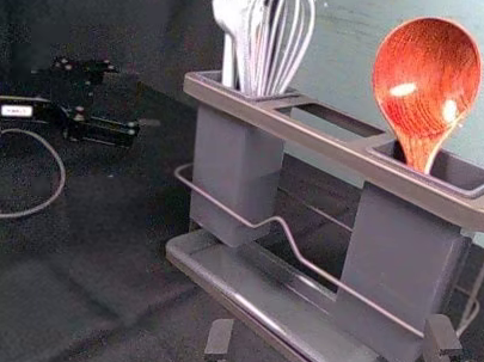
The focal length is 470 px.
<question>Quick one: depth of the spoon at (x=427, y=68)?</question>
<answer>276 mm</answer>
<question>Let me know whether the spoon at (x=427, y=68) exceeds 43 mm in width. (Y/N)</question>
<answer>Y</answer>
